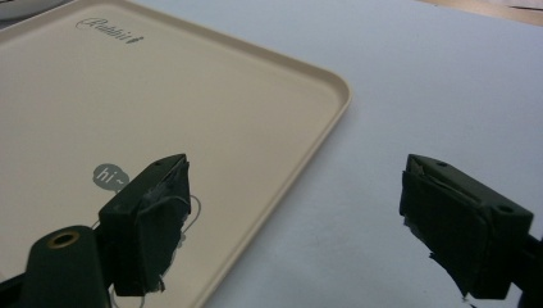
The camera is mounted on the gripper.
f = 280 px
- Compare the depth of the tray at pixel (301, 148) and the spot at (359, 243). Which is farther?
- the tray at pixel (301, 148)
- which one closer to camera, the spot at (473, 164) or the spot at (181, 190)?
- the spot at (181, 190)
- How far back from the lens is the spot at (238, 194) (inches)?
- 7.4 in
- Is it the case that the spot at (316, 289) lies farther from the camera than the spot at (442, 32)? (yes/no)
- no
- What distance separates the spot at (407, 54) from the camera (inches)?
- 11.3 in
